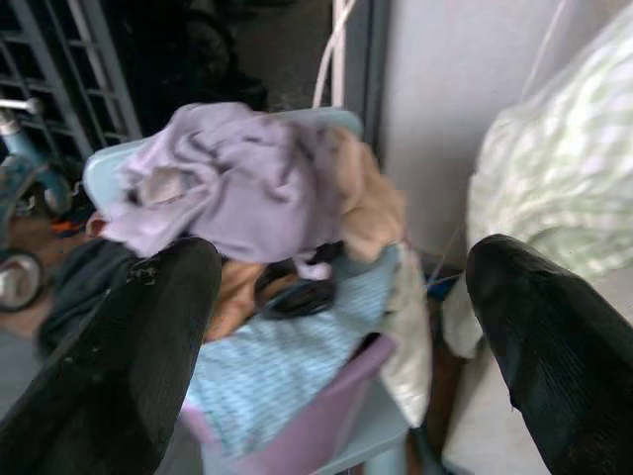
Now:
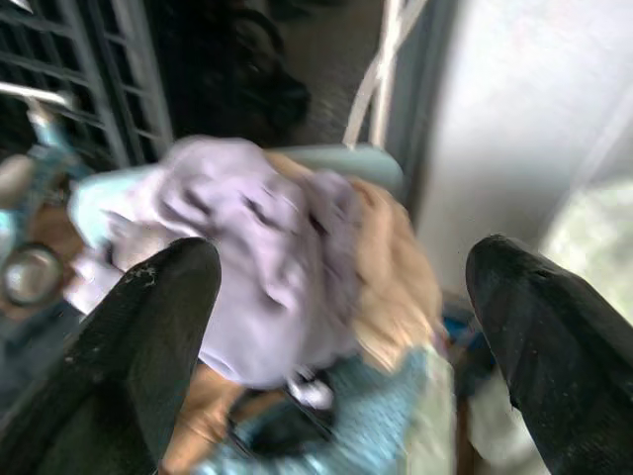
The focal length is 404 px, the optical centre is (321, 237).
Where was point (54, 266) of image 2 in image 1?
[37, 271]
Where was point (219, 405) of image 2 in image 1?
[246, 290]
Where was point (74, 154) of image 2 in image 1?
[42, 162]
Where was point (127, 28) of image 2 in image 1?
[84, 31]
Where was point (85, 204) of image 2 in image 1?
[94, 174]
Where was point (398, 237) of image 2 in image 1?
[366, 167]
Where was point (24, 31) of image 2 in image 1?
out of view
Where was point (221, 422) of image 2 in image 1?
[249, 301]
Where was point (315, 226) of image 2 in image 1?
[302, 151]
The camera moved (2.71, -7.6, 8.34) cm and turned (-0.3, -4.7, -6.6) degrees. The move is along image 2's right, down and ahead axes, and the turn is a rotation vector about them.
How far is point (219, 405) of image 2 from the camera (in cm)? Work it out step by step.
In image 1: (246, 290)
Lens distortion: small
Corrected for the turn = (246, 290) rotated by (0.3, 4.7, 6.6) degrees = (274, 280)
Shift in y = 280 - 405 = -125 px
Pixels from centre = 280 - 237 = 43 px
Depth = (focal length · move down - pixels from centre · move ahead) / shift = (404 · (-7.6) - 43 · 8.34) / (-125) = (-3070.4 - 358.62) / (-125) = -3429.02 / (-125) = 27.4 cm
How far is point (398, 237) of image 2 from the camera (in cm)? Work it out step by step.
In image 1: (366, 167)
Lens distortion: small
Corrected for the turn = (366, 167) rotated by (0.3, 4.7, 6.6) degrees = (408, 172)
Shift in y = 172 - 237 = -65 px
Pixels from centre = 172 - 237 = -65 px
Depth = (focal length · move down - pixels from centre · move ahead) / shift = (404 · (-7.6) - (-65) · 8.34) / (-65) = (-3070.4 - (-542.1)) / (-65) = -2528.3 / (-65) = 38.9 cm
